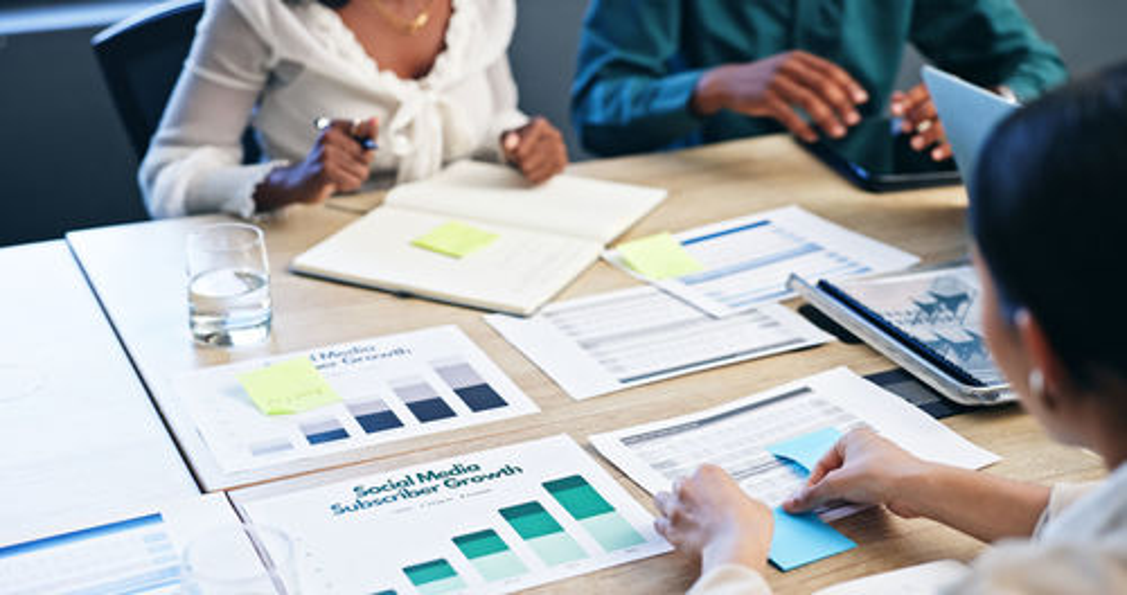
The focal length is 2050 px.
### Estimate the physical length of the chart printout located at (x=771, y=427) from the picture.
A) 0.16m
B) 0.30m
B

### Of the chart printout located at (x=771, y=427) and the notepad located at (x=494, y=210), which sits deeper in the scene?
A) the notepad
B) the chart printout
A

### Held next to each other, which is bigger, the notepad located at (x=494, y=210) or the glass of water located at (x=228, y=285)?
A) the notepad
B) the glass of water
A

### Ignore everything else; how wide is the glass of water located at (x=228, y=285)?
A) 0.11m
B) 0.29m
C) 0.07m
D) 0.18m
C

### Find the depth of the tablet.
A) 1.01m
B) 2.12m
B

